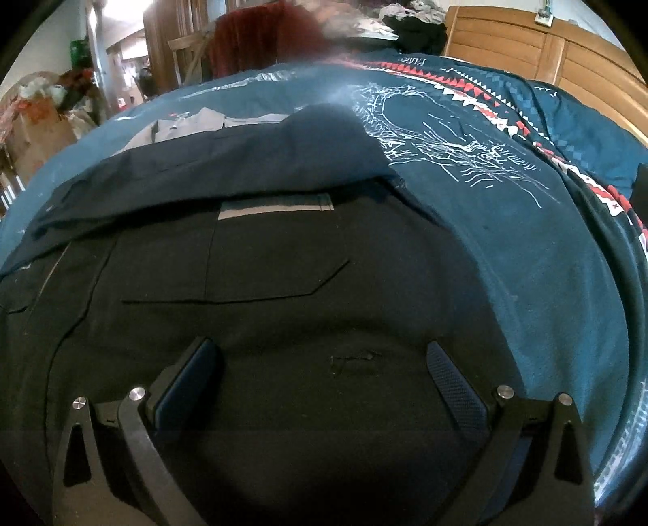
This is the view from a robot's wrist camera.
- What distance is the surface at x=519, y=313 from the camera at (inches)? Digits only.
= 4.2
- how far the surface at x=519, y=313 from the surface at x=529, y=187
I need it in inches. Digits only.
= 5.6
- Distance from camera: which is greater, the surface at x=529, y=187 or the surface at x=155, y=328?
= surface at x=529, y=187
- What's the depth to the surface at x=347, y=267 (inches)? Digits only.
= 4.9
